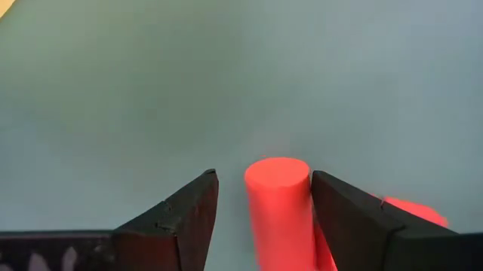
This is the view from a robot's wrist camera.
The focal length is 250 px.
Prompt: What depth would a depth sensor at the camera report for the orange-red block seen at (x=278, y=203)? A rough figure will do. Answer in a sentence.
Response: The camera is separated from the orange-red block seen at (x=278, y=203) by 0.10 metres.

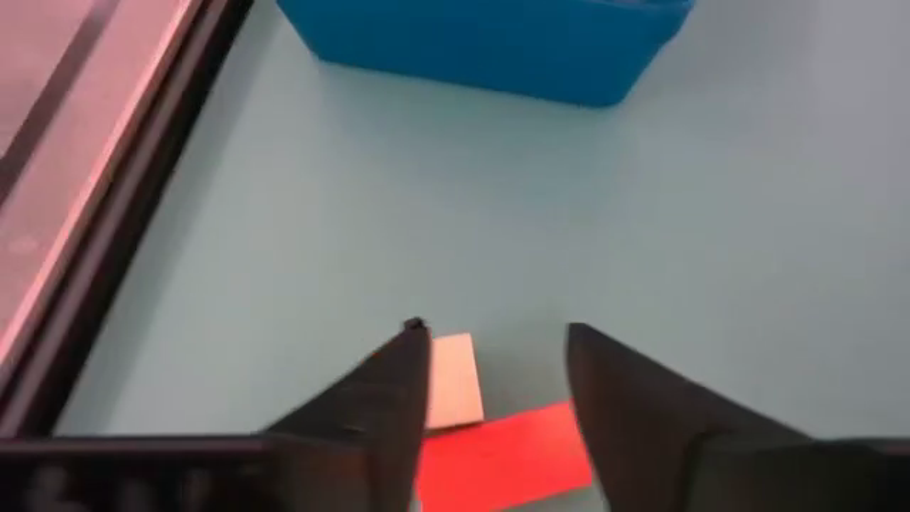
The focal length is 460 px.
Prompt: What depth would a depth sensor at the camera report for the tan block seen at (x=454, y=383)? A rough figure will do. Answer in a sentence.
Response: The camera is separated from the tan block seen at (x=454, y=383) by 0.15 metres.

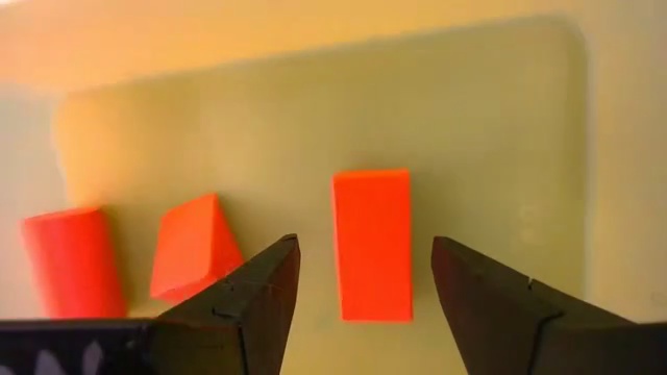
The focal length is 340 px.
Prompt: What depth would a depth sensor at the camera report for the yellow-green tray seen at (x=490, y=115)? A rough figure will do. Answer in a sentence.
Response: The camera is separated from the yellow-green tray seen at (x=490, y=115) by 0.13 metres.

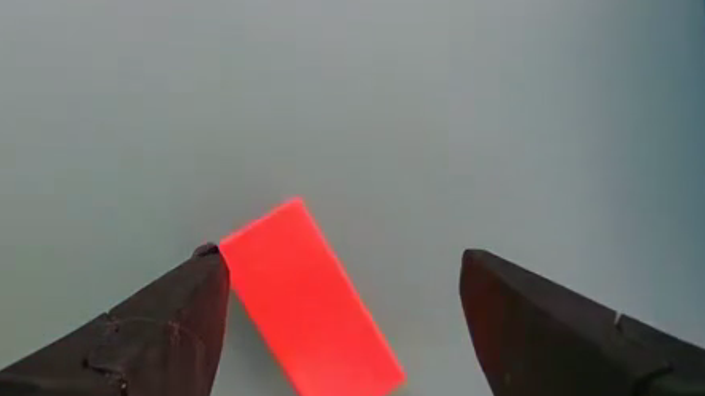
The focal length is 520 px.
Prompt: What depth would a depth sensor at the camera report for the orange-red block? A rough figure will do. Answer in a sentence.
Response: The camera is separated from the orange-red block by 0.14 metres.

